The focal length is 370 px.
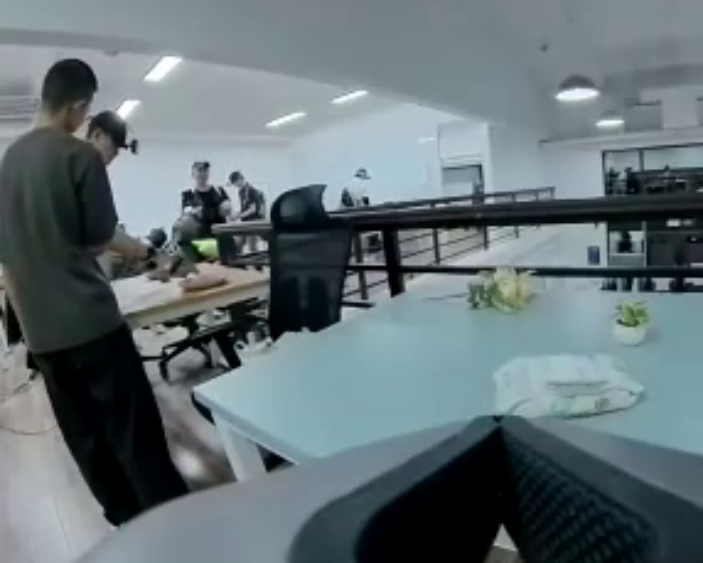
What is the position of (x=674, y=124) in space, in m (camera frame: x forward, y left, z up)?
(4.085, -5.058, 2.539)

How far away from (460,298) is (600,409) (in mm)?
659

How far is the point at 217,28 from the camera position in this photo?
7.463ft

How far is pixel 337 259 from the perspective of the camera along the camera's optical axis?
4.889 feet

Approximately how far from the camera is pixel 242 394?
2.299 ft

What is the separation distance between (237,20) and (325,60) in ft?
2.677

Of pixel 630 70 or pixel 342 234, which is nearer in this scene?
pixel 342 234

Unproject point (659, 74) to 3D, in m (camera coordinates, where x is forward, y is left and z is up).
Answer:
(3.990, -4.773, 3.386)

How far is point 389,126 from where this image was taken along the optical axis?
221.88 inches

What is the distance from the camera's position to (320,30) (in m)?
2.766

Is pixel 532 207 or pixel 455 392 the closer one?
pixel 455 392

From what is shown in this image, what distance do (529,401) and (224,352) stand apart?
4.563 feet

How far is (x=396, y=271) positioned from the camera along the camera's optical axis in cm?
154.6

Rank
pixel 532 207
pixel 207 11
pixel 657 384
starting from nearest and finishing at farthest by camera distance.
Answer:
1. pixel 657 384
2. pixel 532 207
3. pixel 207 11

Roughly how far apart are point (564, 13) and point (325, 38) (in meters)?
3.072

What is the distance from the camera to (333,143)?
19.301 feet

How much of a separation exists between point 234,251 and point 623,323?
7.914 feet

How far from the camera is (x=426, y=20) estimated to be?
3424 millimetres

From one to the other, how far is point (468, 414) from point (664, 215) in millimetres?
797

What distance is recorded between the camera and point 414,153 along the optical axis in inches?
213.88

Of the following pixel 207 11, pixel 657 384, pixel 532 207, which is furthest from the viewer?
pixel 207 11

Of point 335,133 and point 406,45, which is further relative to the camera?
point 335,133

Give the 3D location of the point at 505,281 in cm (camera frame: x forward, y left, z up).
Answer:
(88.6, -38.1, -0.6)
